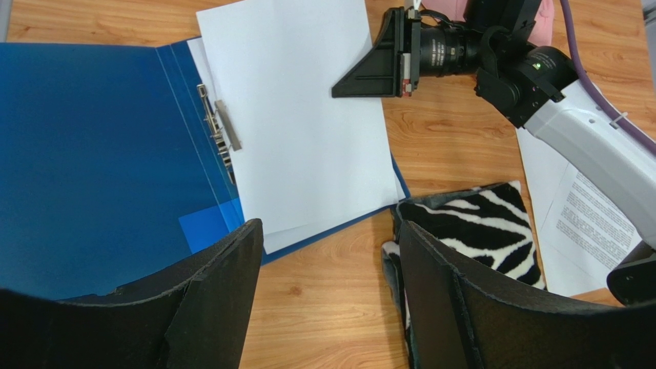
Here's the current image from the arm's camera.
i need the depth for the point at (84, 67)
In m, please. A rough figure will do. 0.40
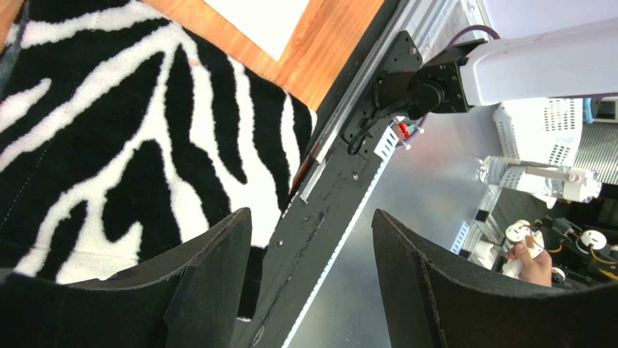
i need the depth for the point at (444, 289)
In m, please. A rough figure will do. 0.07
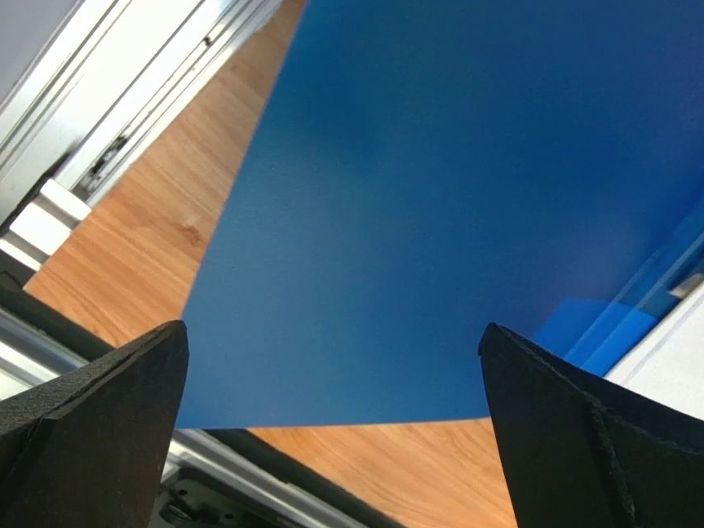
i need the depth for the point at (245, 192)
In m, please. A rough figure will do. 0.25
